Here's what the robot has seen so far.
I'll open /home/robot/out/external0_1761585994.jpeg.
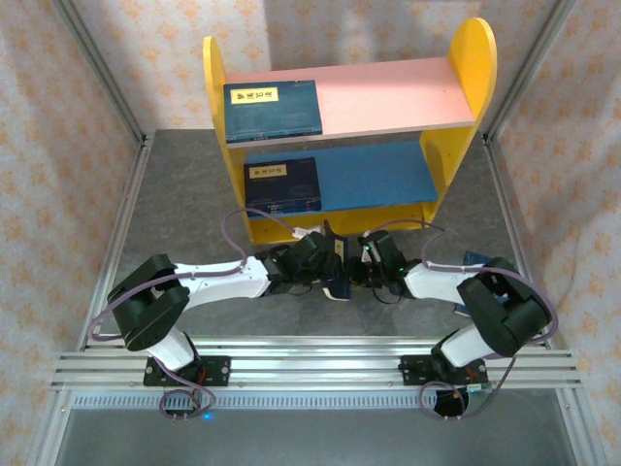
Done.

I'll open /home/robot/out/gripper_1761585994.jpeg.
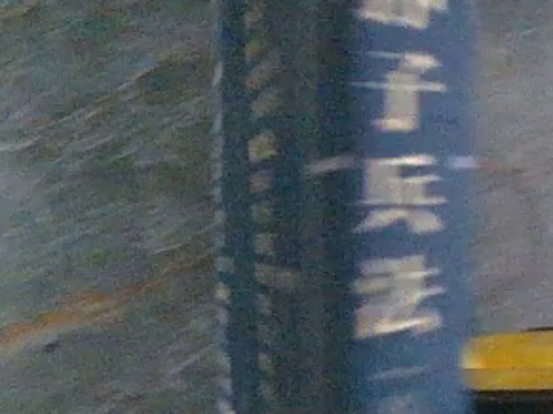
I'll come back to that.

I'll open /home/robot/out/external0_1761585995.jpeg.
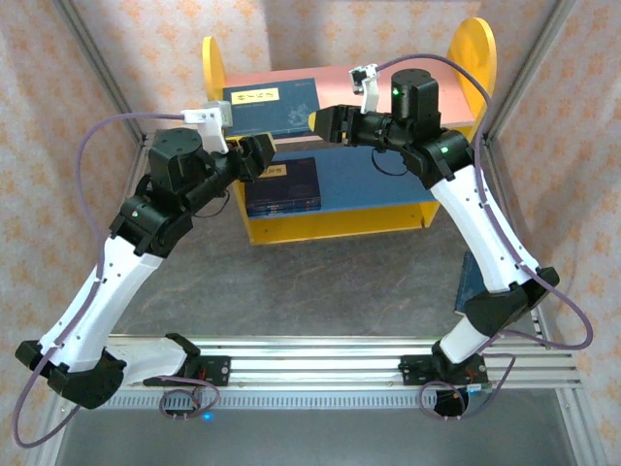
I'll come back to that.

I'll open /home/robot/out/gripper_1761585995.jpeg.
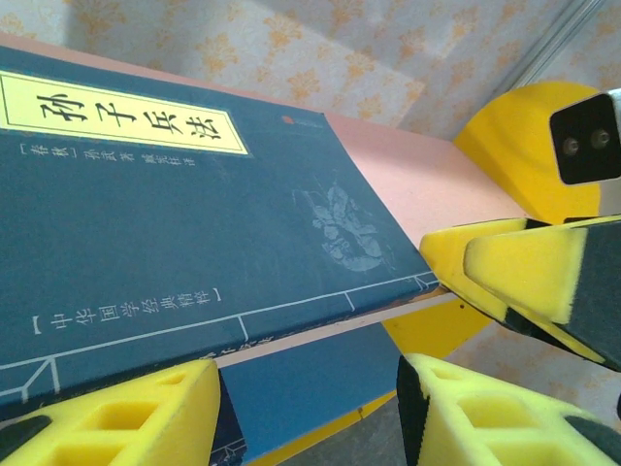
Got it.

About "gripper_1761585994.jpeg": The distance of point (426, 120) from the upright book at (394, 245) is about 0.011 meters.
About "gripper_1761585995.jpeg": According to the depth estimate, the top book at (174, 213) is 0.126 meters from the camera.
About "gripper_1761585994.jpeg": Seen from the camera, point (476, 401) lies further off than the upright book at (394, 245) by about 0.050 meters.
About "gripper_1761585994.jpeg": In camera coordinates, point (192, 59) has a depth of 0.161 meters.
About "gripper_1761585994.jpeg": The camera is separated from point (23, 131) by 0.146 meters.
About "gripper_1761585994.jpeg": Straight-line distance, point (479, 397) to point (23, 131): 0.095 meters.
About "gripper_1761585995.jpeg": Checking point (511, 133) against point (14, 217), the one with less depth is point (14, 217).
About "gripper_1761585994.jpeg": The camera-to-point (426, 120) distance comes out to 0.060 meters.
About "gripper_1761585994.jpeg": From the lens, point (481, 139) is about 0.189 meters away.
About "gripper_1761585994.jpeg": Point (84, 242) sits 0.148 meters from the camera.
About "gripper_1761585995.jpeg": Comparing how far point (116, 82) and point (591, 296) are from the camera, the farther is point (116, 82).
